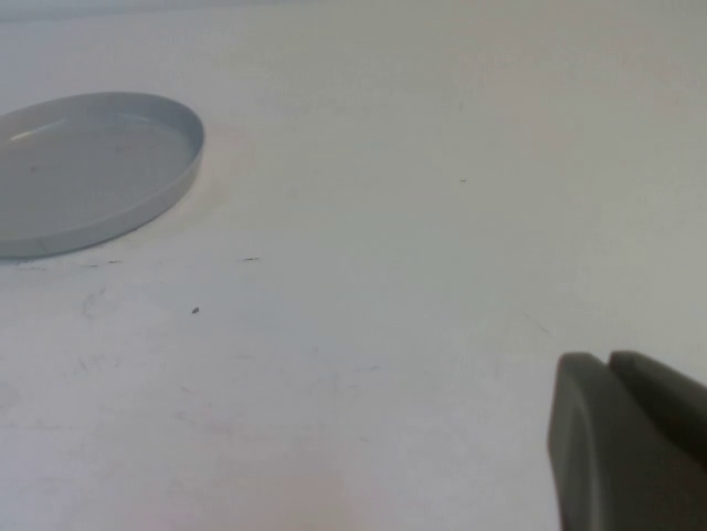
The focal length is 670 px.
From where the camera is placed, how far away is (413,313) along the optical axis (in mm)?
342

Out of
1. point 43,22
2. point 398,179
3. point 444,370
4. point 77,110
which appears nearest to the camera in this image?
point 444,370

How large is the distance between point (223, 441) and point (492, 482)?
4.44 inches

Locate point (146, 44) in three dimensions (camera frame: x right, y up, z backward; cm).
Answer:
(-20.0, 22.9, -65.8)

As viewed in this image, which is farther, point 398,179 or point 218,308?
point 398,179

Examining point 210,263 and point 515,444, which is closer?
point 515,444

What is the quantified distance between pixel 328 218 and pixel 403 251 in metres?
0.058

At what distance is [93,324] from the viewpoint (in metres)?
0.350

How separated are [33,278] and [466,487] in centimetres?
26.8

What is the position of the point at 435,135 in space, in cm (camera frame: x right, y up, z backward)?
(6.1, 10.4, -48.4)

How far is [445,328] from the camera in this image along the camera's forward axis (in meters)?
0.332

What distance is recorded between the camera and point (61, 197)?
1.461 feet

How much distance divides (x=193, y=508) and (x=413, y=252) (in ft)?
0.604

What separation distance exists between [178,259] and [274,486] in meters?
0.167

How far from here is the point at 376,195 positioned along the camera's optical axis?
0.429 m

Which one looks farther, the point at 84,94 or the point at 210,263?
the point at 84,94

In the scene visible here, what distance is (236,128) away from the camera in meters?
0.509

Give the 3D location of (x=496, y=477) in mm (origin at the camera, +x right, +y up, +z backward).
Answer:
(57, -78, -267)

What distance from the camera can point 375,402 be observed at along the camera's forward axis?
0.299 m

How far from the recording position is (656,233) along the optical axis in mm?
381

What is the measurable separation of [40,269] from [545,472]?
0.968 feet

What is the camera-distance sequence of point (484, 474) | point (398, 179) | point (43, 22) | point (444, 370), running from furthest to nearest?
point (43, 22) > point (398, 179) > point (444, 370) > point (484, 474)

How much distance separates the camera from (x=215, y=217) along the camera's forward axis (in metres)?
0.419
